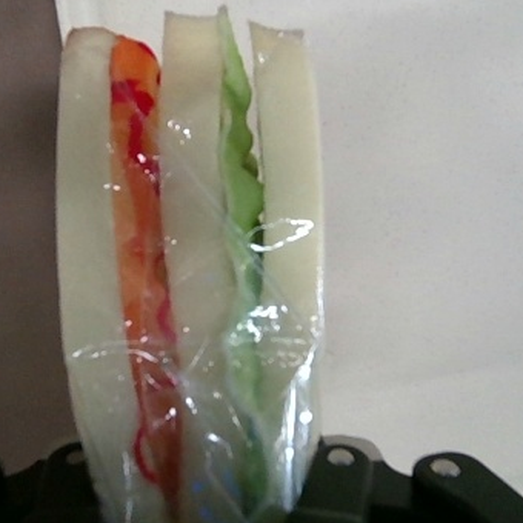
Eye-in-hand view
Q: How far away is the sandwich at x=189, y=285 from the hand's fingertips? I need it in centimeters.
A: 7.8 centimeters.
